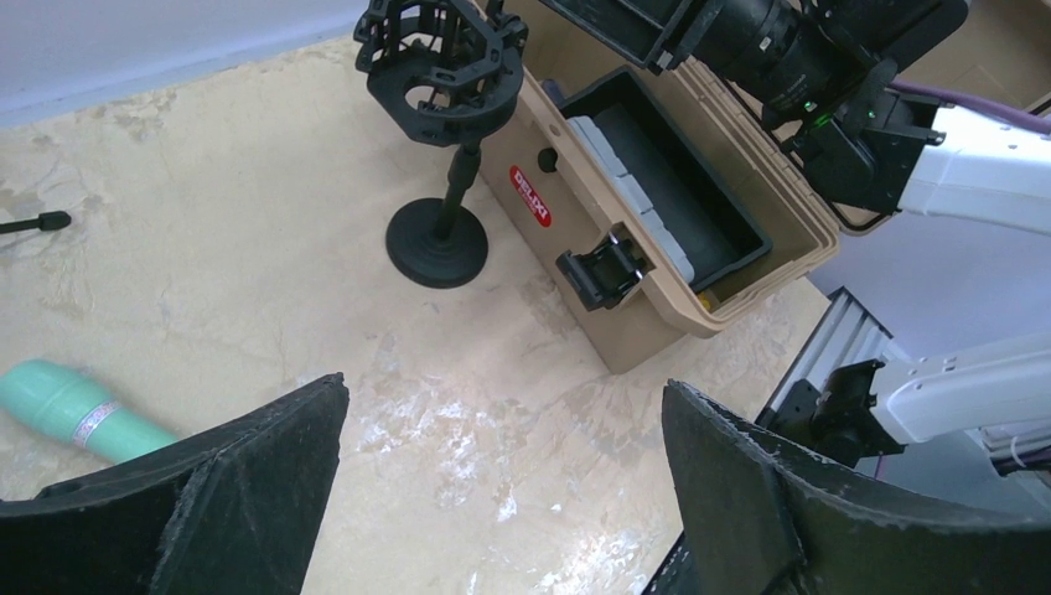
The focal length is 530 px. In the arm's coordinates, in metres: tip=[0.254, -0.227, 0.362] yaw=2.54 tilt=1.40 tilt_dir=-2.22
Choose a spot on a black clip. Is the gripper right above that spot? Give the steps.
Black clip: at (604, 273)
Where the gripper would land: (387, 547)
Error right in the image ≈ 0.143 m
Error up in the image ≈ 0.210 m
Image right, in the arm's axes = (cos(yaw), sin(yaw)) = (cos(2.54), sin(2.54)) = (-0.824, 0.566)
Image up, in the arm's axes = (-sin(yaw), cos(yaw)) = (-0.566, -0.824)
Move = error right × image right + error up × image up = 0.143 × (-0.824, 0.566) + 0.210 × (-0.566, -0.824) = (-0.237, -0.092) m
Goal = tip + move = (0.254, -0.227) + (-0.237, -0.092) = (0.017, -0.319) m
Length of the move = √((-0.237)² + (-0.092)²) = 0.254 m
Lined up (within 0.02 m)? 0.254 ≥ 0.02, so no
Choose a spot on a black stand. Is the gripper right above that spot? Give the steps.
Black stand: at (435, 232)
Where the gripper would land: (387, 547)
Error right in the image ≈ 0.003 m
Error up in the image ≈ 0.301 m
Image right, in the arm's axes = (cos(yaw), sin(yaw)) = (cos(2.54), sin(2.54)) = (-0.824, 0.566)
Image up, in the arm's axes = (-sin(yaw), cos(yaw)) = (-0.566, -0.824)
Move = error right × image right + error up × image up = 0.003 × (-0.824, 0.566) + 0.301 × (-0.566, -0.824) = (-0.173, -0.246) m
Goal = tip + move = (0.254, -0.227) + (-0.173, -0.246) = (0.081, -0.473) m
Length of the move = √((-0.173)² + (-0.246)²) = 0.301 m
Lined up (within 0.02 m)? 0.301 ≥ 0.02, so no
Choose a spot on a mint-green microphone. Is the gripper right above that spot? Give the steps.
Mint-green microphone: at (52, 399)
Where the gripper would land: (387, 547)
Error right in the image ≈ -0.243 m
Error up in the image ≈ 0.076 m
Image right, in the arm's axes = (cos(yaw), sin(yaw)) = (cos(2.54), sin(2.54)) = (-0.824, 0.566)
Image up, in the arm's axes = (-sin(yaw), cos(yaw)) = (-0.566, -0.824)
Move = error right × image right + error up × image up = -0.243 × (-0.824, 0.566) + 0.076 × (-0.566, -0.824) = (0.157, -0.200) m
Goal = tip + move = (0.254, -0.227) + (0.157, -0.200) = (0.411, -0.427) m
Length of the move = √(0.157² + (-0.200)²) = 0.254 m
Lined up (within 0.02 m)? 0.254 ≥ 0.02, so no
